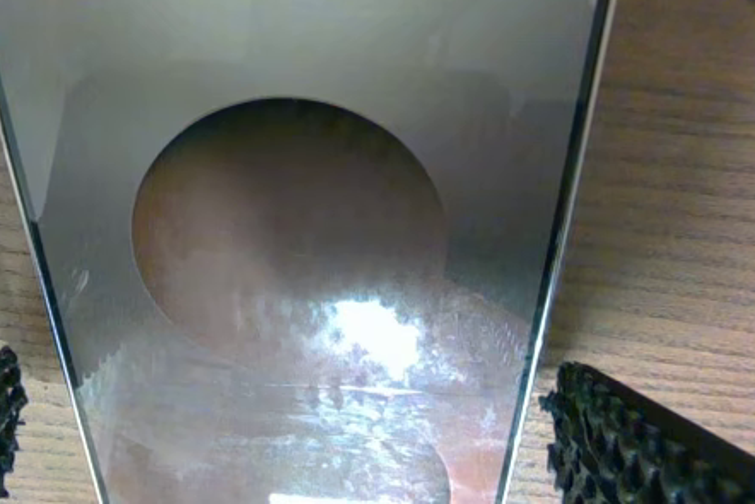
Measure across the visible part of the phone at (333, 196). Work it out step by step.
Physical span ~ 7.9 cm
Opposite edges: (17, 196), (573, 196)
Apparent span = 573 - 17 = 556 px
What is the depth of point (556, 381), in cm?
10.2
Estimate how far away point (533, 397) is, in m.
0.104
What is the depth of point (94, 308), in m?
0.088
